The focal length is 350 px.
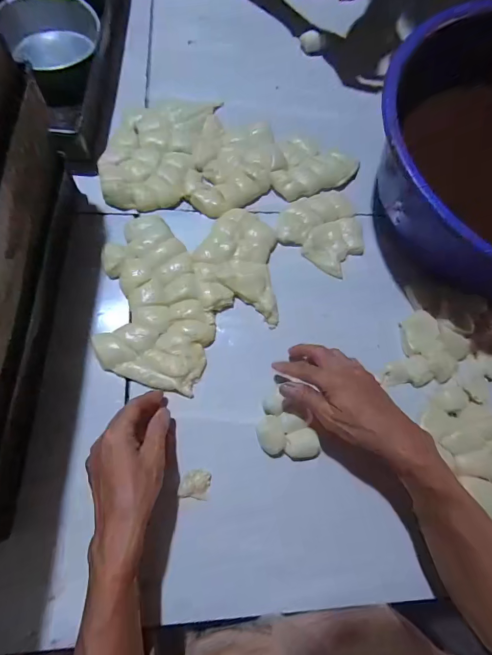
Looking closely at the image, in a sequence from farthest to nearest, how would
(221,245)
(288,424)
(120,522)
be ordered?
(221,245) > (288,424) > (120,522)

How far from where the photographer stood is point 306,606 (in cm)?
38.0

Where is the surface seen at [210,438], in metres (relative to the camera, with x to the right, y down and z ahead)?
(-0.045, 0.142, 0.441)

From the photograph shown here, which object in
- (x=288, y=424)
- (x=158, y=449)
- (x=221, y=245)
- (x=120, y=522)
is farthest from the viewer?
(x=221, y=245)

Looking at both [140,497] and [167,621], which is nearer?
[140,497]

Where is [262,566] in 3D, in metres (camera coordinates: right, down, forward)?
(0.019, 0.277, 0.400)

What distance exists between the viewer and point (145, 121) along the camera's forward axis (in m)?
0.523

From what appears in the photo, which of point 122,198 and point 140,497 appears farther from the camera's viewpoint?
point 122,198

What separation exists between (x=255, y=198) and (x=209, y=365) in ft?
0.825

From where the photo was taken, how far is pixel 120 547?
291 mm

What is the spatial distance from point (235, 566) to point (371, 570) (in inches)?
5.91

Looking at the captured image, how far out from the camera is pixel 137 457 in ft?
1.069

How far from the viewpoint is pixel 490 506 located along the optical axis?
16.10 inches

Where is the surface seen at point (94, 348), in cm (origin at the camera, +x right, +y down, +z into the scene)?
(-18.2, 2.6, 41.7)

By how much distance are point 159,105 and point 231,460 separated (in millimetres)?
539

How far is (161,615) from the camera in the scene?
35.7cm

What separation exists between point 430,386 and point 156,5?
774mm

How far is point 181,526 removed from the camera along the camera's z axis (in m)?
0.400

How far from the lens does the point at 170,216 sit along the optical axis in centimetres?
48.8

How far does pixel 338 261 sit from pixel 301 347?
5.85 inches

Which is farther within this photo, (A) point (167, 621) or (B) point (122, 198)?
(B) point (122, 198)

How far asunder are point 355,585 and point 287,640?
99mm

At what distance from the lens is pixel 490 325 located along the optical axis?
46.3cm
